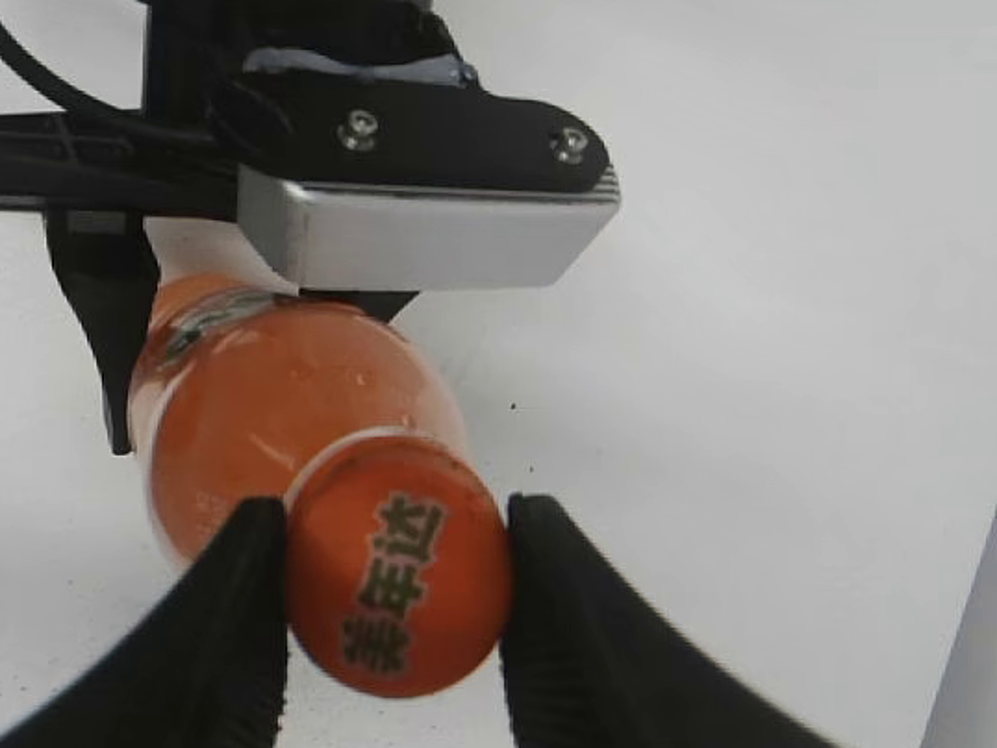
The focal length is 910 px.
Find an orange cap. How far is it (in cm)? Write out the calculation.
Pixel: (397, 589)
Edge pixels: (399, 436), (399, 697)
Span in the image = 697 - 436 = 261 px
Real span ~ 3.3 cm
Distance from the camera = focal length * real span / span in the image = 910 * 3.3 / 261 = 11.5 cm
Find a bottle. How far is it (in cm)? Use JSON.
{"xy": [265, 395], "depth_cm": 14.8}
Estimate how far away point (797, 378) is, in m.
0.435
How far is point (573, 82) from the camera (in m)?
0.378
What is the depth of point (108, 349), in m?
0.227
